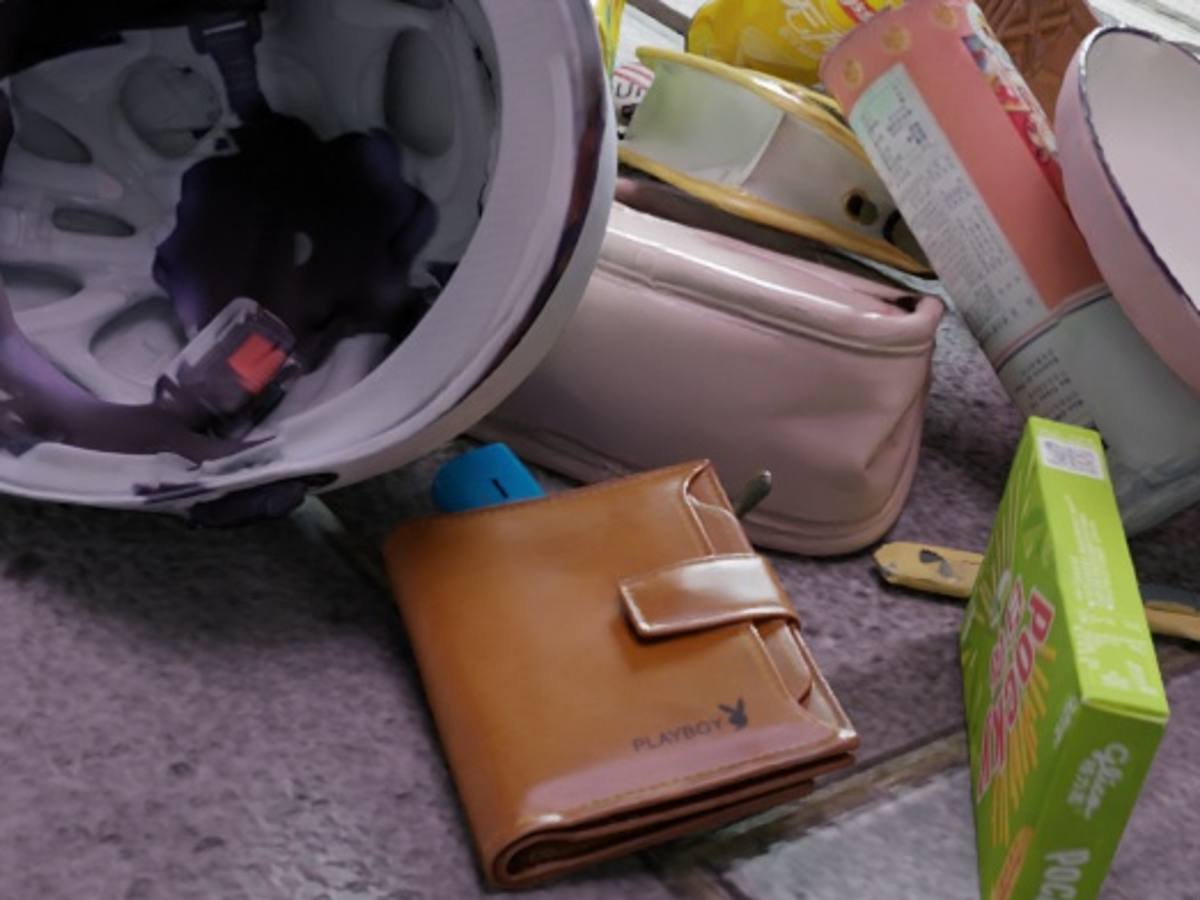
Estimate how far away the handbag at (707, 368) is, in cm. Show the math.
Opposite edges: (566, 322), (920, 459)
True span ≈ 14.9 cm
Apparent span = √((920 − 566)² + (459 − 322)²) = 380 px
Focal length ≈ 2110 px
Depth = focal length × true span ÷ apparent span = 2110 × 14.9 ÷ 380 = 82.7 cm
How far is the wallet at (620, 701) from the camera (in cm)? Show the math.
Opposite edges: (432, 725), (796, 610)
True span ≈ 11.0 cm
Apparent span = √((796 − 432)² + (725 − 610)²) = 382 px
Depth = focal length × true span ÷ apparent span = 2110 × 11.0 ÷ 382 = 60.8 cm
